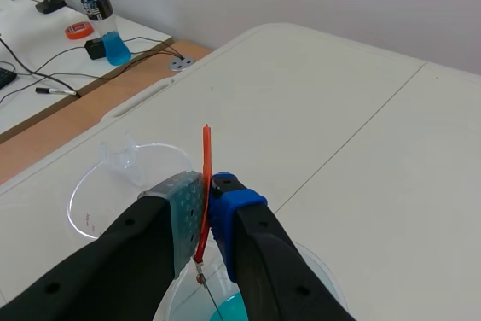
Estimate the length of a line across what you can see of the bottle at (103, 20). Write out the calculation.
Physical span ≈ 6.0 cm
Endpoints: (93, 25), (114, 16)
Span in pixels = sqrt((114 - 93)^2 + (25 - 16)^2) = 23 px
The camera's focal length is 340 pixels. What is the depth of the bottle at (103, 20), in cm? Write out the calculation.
Distance = focal length * physical span / span in pixels = 340 * 6.0 / 23 = 88.7 cm
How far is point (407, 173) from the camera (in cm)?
32.6
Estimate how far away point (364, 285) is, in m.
0.26
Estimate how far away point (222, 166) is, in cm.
36.5
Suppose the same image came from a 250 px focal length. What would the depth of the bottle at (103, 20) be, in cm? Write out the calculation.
Distance = focal length * physical span / span in pixels = 250 * 6.0 / 23 = 65.2 cm
